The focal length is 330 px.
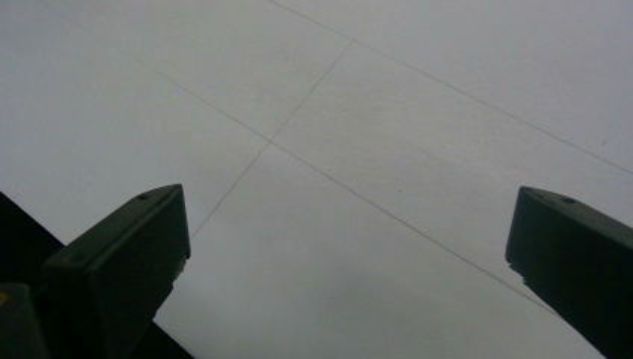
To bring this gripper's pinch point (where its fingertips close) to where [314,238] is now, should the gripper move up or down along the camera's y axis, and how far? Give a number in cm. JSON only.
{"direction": "down", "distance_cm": 2.5}

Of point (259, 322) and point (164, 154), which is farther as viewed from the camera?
point (164, 154)

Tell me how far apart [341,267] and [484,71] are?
154mm

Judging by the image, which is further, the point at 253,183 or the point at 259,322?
the point at 253,183

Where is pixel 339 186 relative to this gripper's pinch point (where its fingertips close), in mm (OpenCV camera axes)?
(4, -3, 68)

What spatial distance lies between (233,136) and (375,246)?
103mm

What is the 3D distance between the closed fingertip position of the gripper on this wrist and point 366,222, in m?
0.065

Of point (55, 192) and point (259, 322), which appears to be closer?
point (259, 322)

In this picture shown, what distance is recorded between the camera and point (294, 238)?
17.0 cm

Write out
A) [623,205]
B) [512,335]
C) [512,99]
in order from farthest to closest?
[512,99], [623,205], [512,335]

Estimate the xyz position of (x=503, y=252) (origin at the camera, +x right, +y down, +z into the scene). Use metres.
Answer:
(0.095, 0.037, 0.164)

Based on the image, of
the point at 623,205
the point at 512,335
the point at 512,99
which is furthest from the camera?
the point at 512,99

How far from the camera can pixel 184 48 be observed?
0.724 ft

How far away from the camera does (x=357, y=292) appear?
16.0 centimetres

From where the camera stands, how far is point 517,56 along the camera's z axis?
0.211 m

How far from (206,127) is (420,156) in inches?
5.03

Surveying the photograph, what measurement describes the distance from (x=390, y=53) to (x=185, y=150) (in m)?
0.144

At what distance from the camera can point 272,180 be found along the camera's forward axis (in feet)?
0.601

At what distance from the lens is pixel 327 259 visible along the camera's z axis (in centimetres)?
16.6

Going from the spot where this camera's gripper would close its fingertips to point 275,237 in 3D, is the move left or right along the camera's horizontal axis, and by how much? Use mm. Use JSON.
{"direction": "left", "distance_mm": 30}

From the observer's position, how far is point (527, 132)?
18.9 cm

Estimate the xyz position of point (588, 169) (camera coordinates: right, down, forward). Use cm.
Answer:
(15.2, -0.5, 17.9)

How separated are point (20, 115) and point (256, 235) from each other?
0.565 feet

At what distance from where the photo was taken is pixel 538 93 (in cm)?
19.9

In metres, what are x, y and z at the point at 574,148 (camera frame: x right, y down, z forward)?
(0.148, -0.017, 0.184)

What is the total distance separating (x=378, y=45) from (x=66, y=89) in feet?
0.679

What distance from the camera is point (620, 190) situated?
0.571 ft
